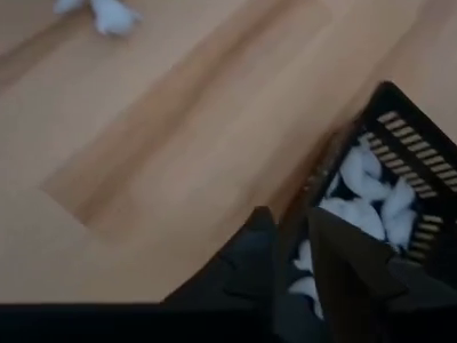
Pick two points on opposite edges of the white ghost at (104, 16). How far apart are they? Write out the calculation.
Actual size ~ 1.7 cm
Opposite edges: (96, 26), (118, 1)
Apparent size = sqrt((118 - 96)**2 + (26 - 1)**2) = 33 px
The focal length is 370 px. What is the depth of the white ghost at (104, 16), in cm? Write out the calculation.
Depth = focal length * actual size / apparent size = 370 * 1.7 / 33 = 19.1 cm
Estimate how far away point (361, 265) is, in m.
0.068
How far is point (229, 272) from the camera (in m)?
0.065
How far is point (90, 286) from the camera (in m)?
0.178
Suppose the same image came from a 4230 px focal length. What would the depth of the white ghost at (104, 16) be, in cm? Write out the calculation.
Depth = focal length * actual size / apparent size = 4230 * 1.7 / 33 = 217.9 cm
